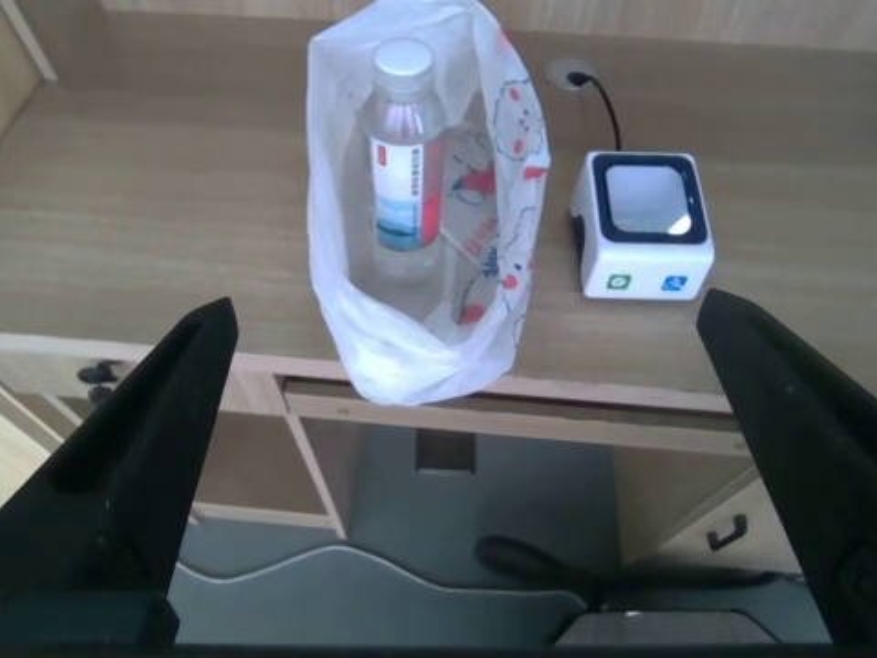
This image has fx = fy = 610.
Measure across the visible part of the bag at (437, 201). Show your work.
Actual size ≈ 16.9 cm
Edges: (309, 201), (541, 201)
Apparent size = 541 - 309 = 232 px
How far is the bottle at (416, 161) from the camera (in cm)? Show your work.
Actual size ≈ 4.8 cm
Edges: (371, 161), (443, 161)
Apparent size = 443 - 371 = 72 px
Depth = focal length × actual size / apparent size = 610 × 4.8 / 72 = 40.7 cm
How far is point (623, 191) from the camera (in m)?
0.484
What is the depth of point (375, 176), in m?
0.420
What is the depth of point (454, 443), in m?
1.173
